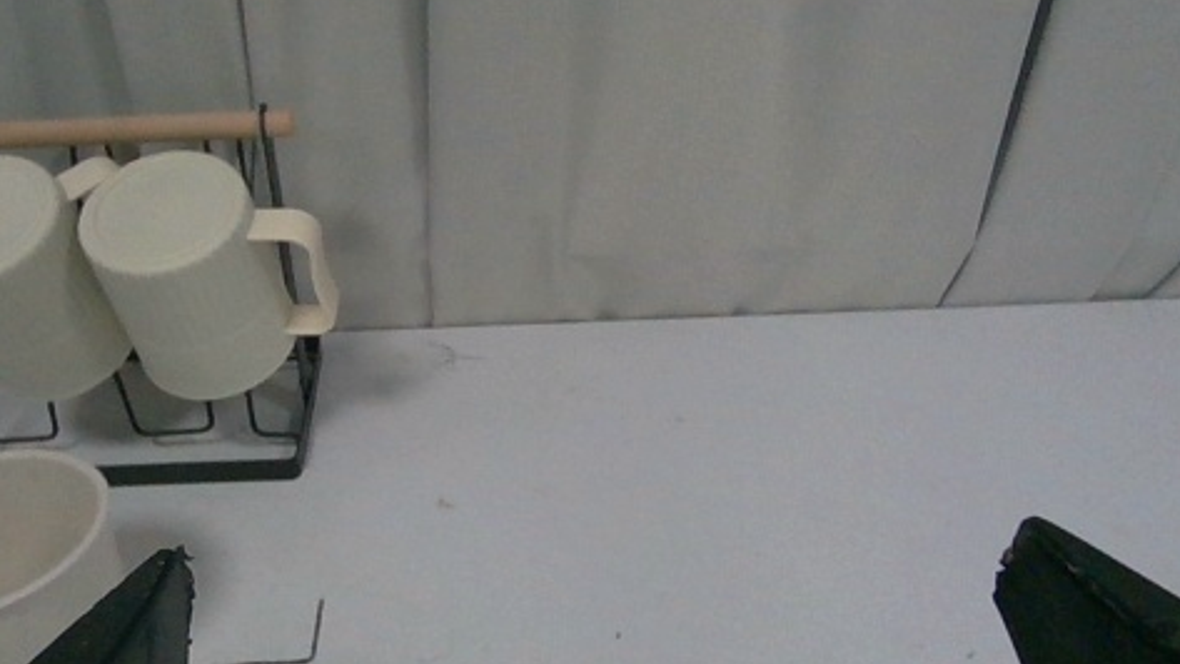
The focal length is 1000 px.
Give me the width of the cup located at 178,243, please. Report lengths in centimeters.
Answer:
9.5 cm
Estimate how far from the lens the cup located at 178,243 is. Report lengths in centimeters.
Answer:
41.9 cm
